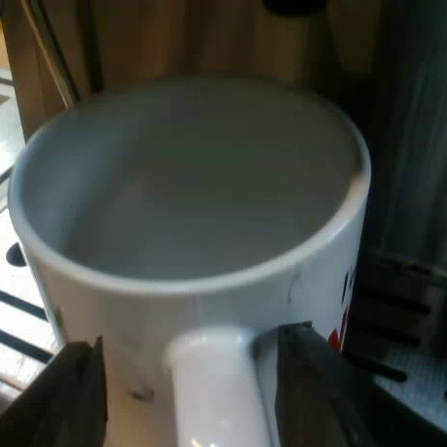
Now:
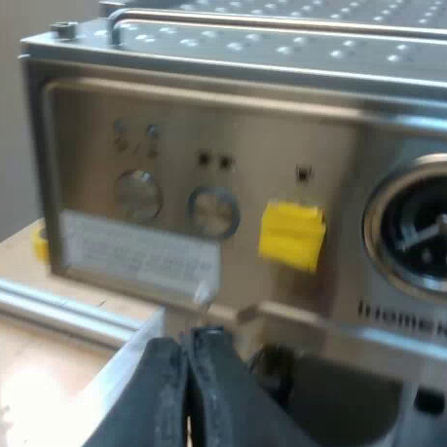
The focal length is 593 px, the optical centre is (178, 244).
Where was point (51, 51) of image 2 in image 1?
out of view
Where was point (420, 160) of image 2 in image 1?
out of view
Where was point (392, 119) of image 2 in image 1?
out of view
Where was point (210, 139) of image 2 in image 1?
out of view
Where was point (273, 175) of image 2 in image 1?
out of view
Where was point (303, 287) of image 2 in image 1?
out of view
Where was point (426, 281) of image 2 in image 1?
out of view
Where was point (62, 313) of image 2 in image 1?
out of view
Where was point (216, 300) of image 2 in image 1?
out of view
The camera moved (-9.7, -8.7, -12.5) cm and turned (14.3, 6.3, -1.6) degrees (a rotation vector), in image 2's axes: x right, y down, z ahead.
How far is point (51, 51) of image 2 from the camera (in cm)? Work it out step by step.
Same point in image 1: out of view, so can't triangulate
Depth by eye ≈ 21.5 cm
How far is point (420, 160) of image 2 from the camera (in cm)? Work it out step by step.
Same point in image 1: out of view, so can't triangulate
Depth by eye ≈ 17.5 cm
